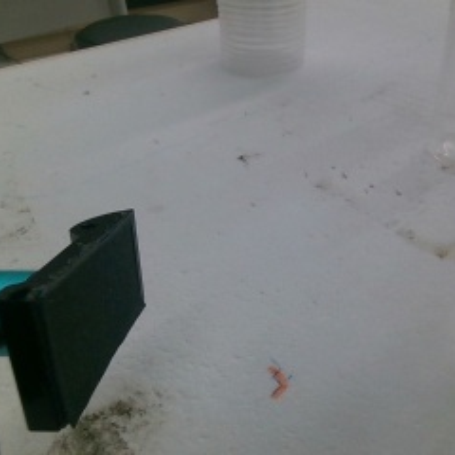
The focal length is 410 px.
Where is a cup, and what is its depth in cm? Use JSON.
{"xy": [262, 23], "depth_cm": 30.5}
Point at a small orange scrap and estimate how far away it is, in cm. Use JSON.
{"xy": [275, 372], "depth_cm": 13.7}
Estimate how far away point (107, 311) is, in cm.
8.5
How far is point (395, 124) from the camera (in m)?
0.271
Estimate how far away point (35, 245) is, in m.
0.183
